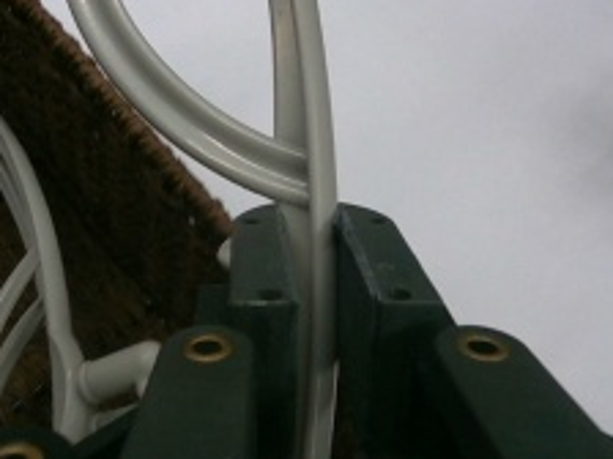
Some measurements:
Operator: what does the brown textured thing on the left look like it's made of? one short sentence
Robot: It looks like woven wicker or a similar natural fibre.
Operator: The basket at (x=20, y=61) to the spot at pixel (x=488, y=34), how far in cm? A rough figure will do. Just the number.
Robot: 41
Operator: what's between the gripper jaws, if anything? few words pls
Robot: a white, curved, branching strip
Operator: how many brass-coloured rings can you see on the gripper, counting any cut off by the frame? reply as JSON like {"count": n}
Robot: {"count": 3}
